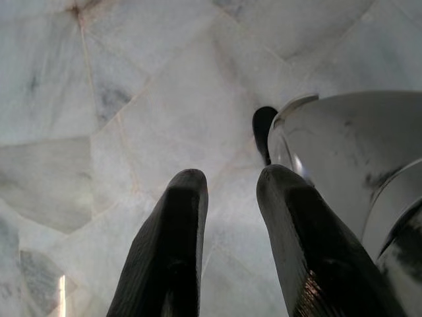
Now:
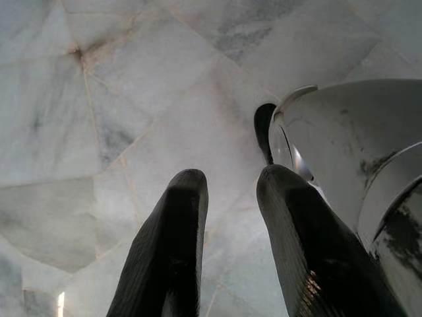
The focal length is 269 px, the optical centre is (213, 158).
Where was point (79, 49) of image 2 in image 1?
[76, 6]
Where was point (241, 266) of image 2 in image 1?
[236, 227]
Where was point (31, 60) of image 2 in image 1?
[28, 17]
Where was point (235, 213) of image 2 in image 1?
[231, 173]
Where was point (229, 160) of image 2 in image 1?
[225, 119]
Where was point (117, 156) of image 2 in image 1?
[113, 115]
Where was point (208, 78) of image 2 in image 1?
[205, 35]
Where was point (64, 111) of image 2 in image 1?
[62, 70]
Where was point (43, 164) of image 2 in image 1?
[40, 124]
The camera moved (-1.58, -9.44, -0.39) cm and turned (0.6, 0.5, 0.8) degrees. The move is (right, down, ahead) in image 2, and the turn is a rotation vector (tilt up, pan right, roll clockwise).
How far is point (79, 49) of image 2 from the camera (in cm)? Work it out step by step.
Same point in image 1: (76, 6)
Lens distortion: small
Corrected for the turn = (76, 6) rotated by (-0.6, -0.5, -0.8) degrees = (72, 11)
Shift in y = 11 - 49 = -38 px
Pixels from centre = 11 - 158 = -147 px
Depth = (focal length * move down - pixels from centre * move ahead) / shift = (269 * (-9.44) - (-147) * (-0.39)) / (-38) = (-2539.36 - 57.33) / (-38) = -2596.69 / (-38) = 68.3 cm
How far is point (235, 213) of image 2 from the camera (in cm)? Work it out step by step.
Same point in image 1: (231, 173)
Lens distortion: small
Corrected for the turn = (231, 173) rotated by (-0.6, -0.5, -0.8) degrees = (229, 176)
Shift in y = 176 - 213 = -37 px
Pixels from centre = 176 - 158 = 18 px
Depth = (focal length * move down - pixels from centre * move ahead) / shift = (269 * (-9.44) - 18 * (-0.39)) / (-37) = (-2539.36 - (-7.02)) / (-37) = -2532.34 / (-37) = 68.4 cm
